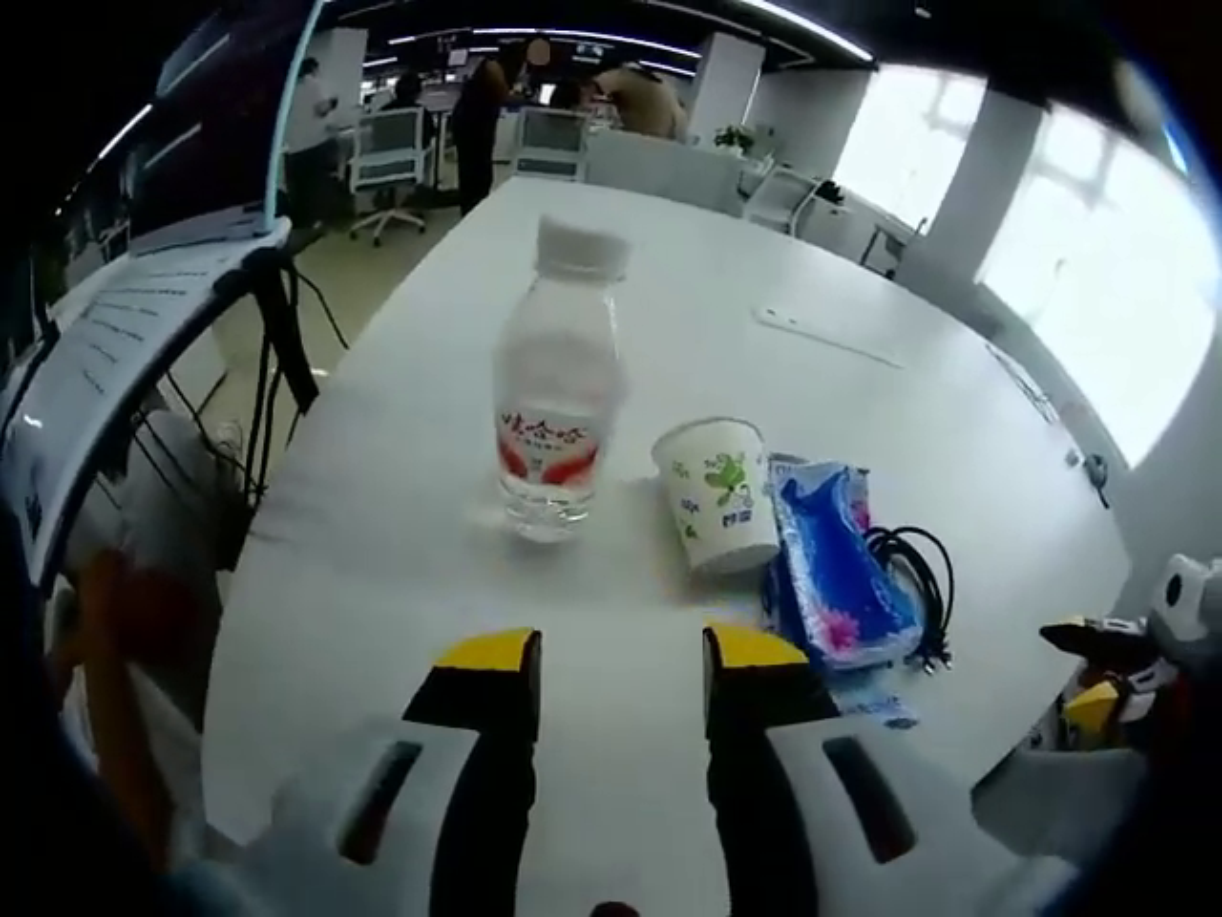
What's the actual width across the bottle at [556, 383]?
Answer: 5.1 cm
